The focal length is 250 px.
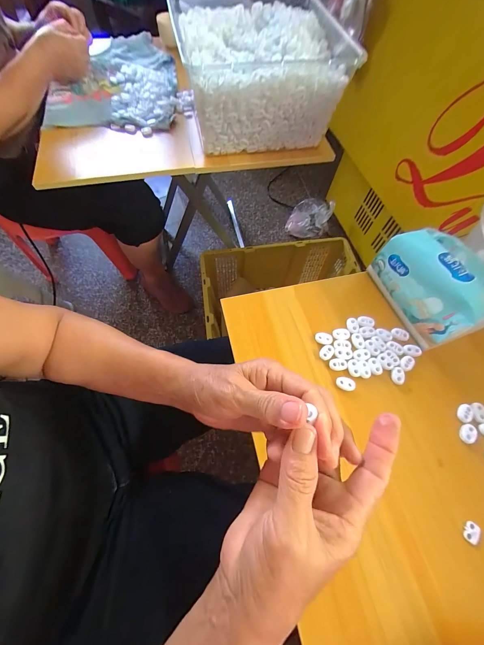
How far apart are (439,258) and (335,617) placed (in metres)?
0.388

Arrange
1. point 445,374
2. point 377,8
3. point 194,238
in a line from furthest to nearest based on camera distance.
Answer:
1. point 194,238
2. point 377,8
3. point 445,374

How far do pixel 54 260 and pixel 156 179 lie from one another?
1.806 ft

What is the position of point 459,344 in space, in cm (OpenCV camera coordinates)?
(28.7, 3.0, 33.1)

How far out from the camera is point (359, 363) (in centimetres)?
31.9

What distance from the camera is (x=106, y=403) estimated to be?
380 mm

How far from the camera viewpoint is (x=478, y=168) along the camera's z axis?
527 millimetres

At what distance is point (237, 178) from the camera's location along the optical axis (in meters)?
1.195

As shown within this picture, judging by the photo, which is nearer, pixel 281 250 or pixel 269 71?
pixel 269 71

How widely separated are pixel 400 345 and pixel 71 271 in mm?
1160

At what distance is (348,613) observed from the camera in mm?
228

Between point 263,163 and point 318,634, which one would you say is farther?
point 263,163

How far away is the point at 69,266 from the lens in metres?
1.011

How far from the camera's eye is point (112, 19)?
44.86 inches

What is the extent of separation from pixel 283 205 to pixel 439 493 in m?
1.178

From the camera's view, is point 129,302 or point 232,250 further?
point 129,302

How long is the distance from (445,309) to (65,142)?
76.2 centimetres

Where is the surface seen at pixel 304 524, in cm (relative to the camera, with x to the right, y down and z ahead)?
(3.6, 11.9, 14.5)

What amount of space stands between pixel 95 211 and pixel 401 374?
70.5 centimetres

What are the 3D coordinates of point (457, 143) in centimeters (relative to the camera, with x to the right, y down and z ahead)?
(46.4, -38.6, 54.4)

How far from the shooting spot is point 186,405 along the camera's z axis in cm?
23.6

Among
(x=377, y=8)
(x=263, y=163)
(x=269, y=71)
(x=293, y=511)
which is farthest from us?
(x=377, y=8)

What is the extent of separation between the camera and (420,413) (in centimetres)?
30.1
